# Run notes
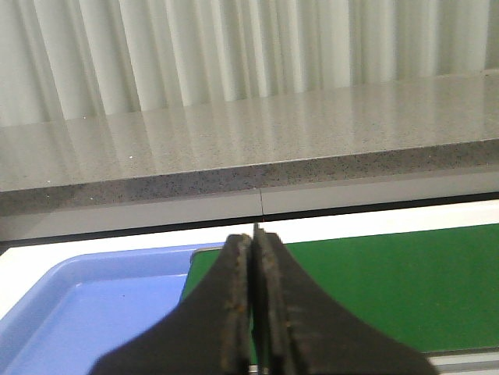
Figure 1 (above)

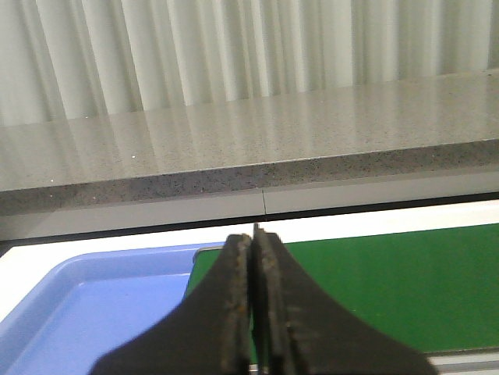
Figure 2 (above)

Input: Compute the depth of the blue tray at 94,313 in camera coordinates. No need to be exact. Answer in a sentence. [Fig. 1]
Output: Relative to the camera, the blue tray at 94,313 sits at a depth of 434 mm.
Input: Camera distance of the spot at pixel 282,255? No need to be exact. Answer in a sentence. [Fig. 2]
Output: As far as I can tell, the spot at pixel 282,255 is 94 mm from the camera.
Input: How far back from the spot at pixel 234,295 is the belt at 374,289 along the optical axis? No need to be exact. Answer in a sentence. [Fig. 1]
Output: The belt at 374,289 is farther from the camera than the spot at pixel 234,295 by 239 mm.
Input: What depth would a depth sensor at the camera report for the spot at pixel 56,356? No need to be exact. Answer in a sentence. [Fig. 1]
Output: Along the camera's viewing axis, the spot at pixel 56,356 is 377 mm out.
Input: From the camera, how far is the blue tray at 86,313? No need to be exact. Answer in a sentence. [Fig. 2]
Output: The scene depth at the blue tray at 86,313 is 436 mm.
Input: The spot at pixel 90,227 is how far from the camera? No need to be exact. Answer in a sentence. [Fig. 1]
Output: The range from the camera to the spot at pixel 90,227 is 610 mm.
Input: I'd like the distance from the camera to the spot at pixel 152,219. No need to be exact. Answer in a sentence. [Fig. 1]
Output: Along the camera's viewing axis, the spot at pixel 152,219 is 603 mm out.
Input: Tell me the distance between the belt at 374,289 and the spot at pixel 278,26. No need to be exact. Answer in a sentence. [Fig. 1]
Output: The distance separating the belt at 374,289 and the spot at pixel 278,26 is roughly 866 mm.
